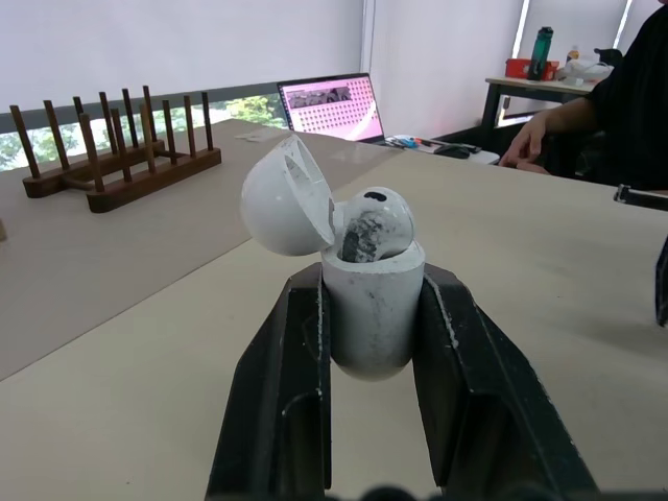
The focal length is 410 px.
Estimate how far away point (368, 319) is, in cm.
7.7
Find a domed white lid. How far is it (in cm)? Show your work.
Pixel: (286, 193)
Edges: (263, 158), (310, 252)
Size in pixels = sqrt((310 - 263)^2 + (252 - 158)^2) = 105 px
True size ≈ 1.9 cm
Depth = focal length * true size / size in pixels = 410 * 1.9 / 105 = 7.4 cm
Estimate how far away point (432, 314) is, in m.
0.074
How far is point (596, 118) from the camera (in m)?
0.903
